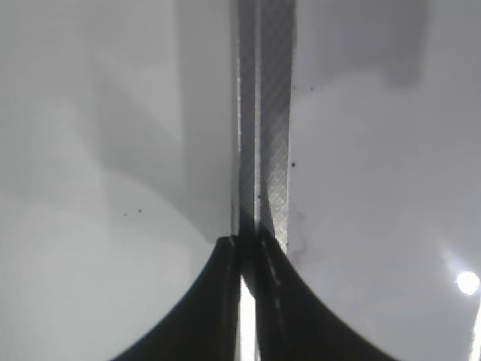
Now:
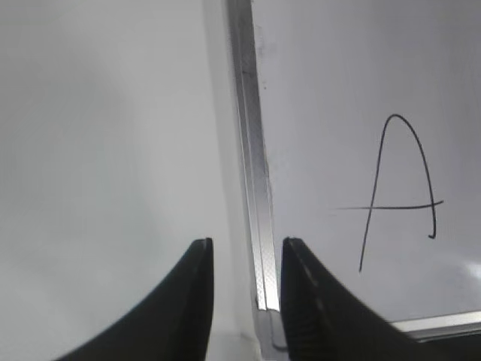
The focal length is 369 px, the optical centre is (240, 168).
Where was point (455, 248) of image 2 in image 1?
out of view
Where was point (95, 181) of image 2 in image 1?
out of view
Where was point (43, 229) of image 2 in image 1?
out of view
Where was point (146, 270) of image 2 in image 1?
out of view
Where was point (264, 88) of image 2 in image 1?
hidden
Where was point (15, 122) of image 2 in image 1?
out of view
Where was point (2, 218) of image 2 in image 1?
out of view
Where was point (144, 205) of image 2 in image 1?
out of view
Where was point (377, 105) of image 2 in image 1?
out of view
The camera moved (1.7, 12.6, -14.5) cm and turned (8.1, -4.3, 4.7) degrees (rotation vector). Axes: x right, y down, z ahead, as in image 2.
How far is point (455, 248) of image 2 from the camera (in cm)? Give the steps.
Match in image 1: out of view, so can't triangulate
Depth ≈ 30.9 cm
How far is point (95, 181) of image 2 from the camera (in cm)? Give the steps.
Match in image 1: out of view, so can't triangulate
Depth ≈ 28.5 cm
